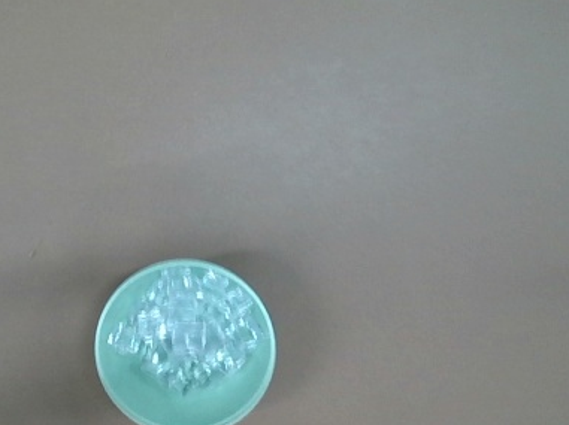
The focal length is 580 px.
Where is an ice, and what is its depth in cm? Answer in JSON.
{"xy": [188, 330], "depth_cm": 45.4}
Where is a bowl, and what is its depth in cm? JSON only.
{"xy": [138, 395], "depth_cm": 44.9}
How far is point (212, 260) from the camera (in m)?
0.474
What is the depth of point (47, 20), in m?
0.449
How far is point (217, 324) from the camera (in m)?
0.454
